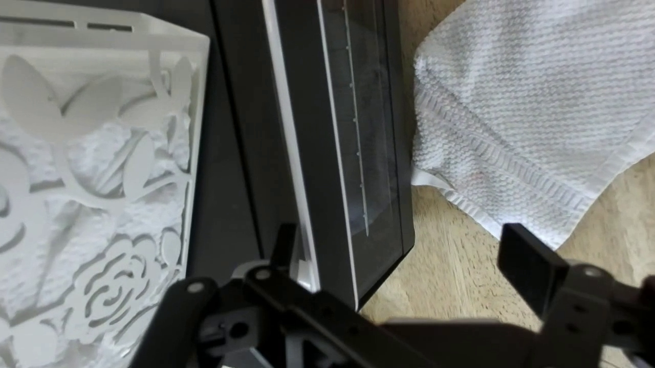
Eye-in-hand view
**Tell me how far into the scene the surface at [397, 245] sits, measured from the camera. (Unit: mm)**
310 mm

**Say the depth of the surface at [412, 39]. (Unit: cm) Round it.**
31 cm

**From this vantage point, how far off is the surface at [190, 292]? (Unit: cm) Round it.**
10 cm

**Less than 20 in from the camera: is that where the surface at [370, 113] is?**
yes

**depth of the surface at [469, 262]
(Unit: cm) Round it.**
35 cm

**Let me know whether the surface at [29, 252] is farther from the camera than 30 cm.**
no

